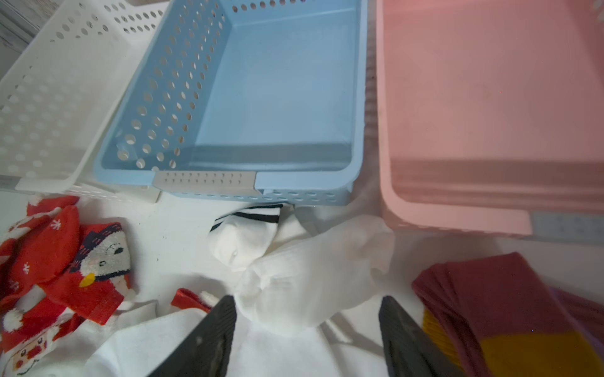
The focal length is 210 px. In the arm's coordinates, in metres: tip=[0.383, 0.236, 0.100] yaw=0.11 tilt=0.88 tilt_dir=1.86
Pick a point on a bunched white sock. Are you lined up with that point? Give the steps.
Bunched white sock: pixel (310, 271)
Spot straight below the gripper: (322, 299)
Error right in the image ~ -0.007 m
Error up in the image ~ 0.017 m
Image right, in the arm's axes = (cos(yaw), sin(yaw)) = (cos(0.11), sin(0.11)) = (0.994, 0.110)
Image up, in the arm's axes = (-sin(yaw), cos(yaw)) = (-0.110, 0.994)
Move = error right * image right + error up * image up = -0.007 * (0.994, 0.110) + 0.017 * (-0.110, 0.994) = (-0.009, 0.016) m
Target = tip + move = (0.383, 0.236) + (-0.009, 0.016) = (0.374, 0.252) m
Length of the move = sqrt((-0.009)**2 + 0.016**2) = 0.018 m
Lined up (within 0.02 m)? 0.018 < 0.02, so yes
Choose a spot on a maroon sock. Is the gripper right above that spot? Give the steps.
Maroon sock: pixel (509, 294)
Spot straight below the gripper: (322, 299)
Error right in the image ~ 0.108 m
Error up in the image ~ 0.005 m
Image right, in the arm's axes = (cos(yaw), sin(yaw)) = (cos(0.11), sin(0.11)) = (0.994, 0.110)
Image up, in the arm's axes = (-sin(yaw), cos(yaw)) = (-0.110, 0.994)
Move = error right * image right + error up * image up = 0.108 * (0.994, 0.110) + 0.005 * (-0.110, 0.994) = (0.107, 0.017) m
Target = tip + move = (0.383, 0.236) + (0.107, 0.017) = (0.490, 0.253) m
Length of the move = sqrt(0.107**2 + 0.017**2) = 0.108 m
Lined up (within 0.02 m)? 0.108 >= 0.02, so no
